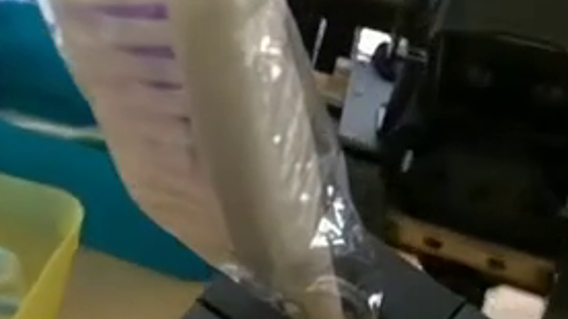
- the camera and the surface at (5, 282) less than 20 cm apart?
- no
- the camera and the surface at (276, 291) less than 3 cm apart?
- no
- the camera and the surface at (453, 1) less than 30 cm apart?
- yes
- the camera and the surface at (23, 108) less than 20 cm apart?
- no
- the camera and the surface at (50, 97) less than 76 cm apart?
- yes
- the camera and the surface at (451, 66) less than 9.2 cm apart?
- no
